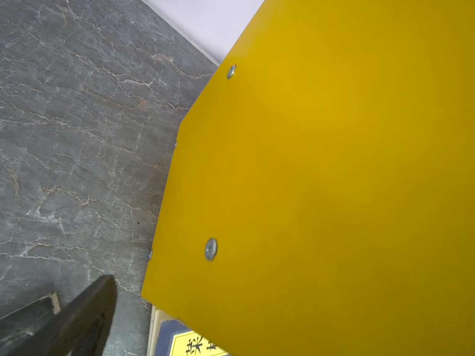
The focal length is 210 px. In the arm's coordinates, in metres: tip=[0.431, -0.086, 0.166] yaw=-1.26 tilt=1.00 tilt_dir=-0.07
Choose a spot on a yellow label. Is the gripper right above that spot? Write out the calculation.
Yellow label: pixel (190, 344)
Spot straight below the gripper: (209, 289)
Gap right in the picture ~ 0.049 m (as if seen from straight overhead; perspective puts the point's pixel left of the landing spot)
Gap up in the picture ~ -0.048 m
Picture right, in the arm's axes = (cos(yaw), sin(yaw)) = (cos(-1.26), sin(-1.26)) = (0.306, -0.952)
Picture up, in the arm's axes = (-sin(yaw), cos(yaw)) = (0.952, 0.306)
Move = gap right * picture right + gap up * picture up = 0.049 * (0.306, -0.952) + (-0.048) * (0.952, 0.306) = (-0.031, -0.061) m
New position = tip + move = (0.431, -0.086) + (-0.031, -0.061) = (0.400, -0.147) m
Distance to move = sqrt((-0.031)**2 + (-0.061)**2) = 0.068 m
Lined up (within 0.02 m)? 0.068 >= 0.02, so no
